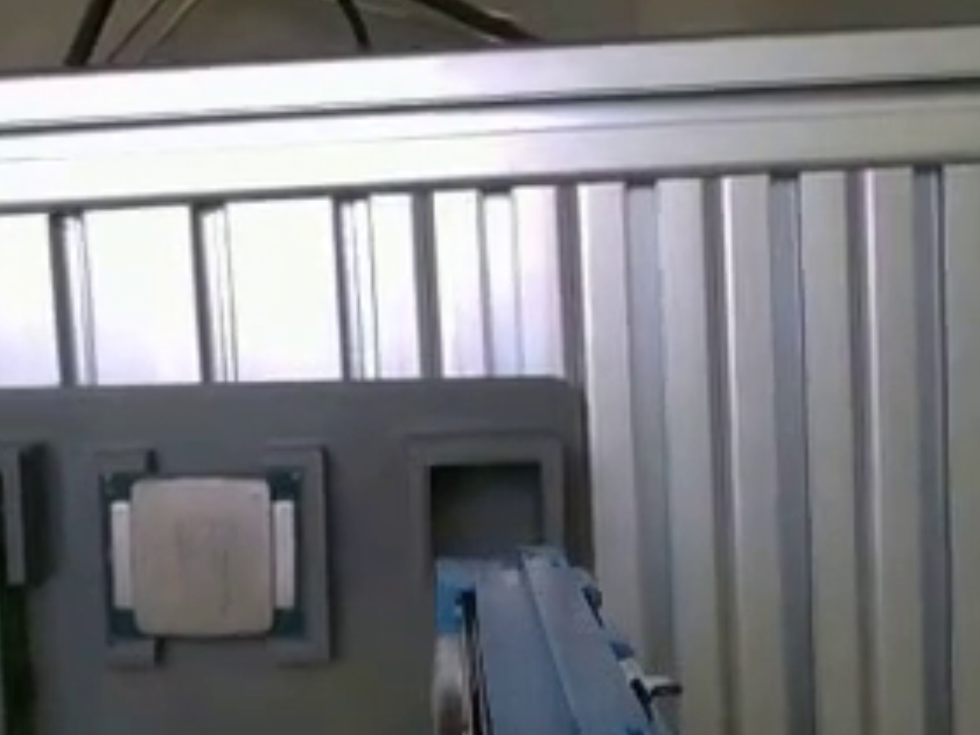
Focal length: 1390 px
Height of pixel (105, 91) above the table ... 0.0 centimeters.
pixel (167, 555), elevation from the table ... 2.1 centimeters.
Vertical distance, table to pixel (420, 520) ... 2.0 centimeters.
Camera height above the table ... 38.7 centimeters.
